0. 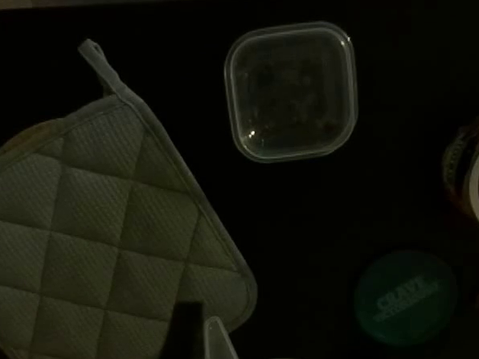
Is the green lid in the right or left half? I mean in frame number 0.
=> Right
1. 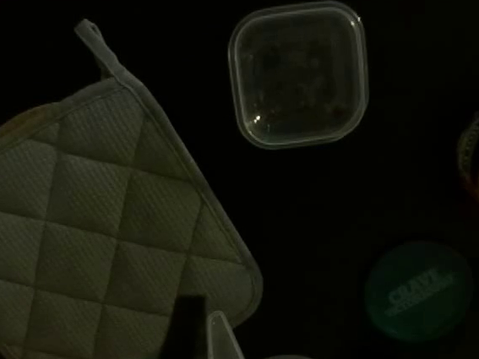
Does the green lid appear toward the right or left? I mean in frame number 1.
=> Right
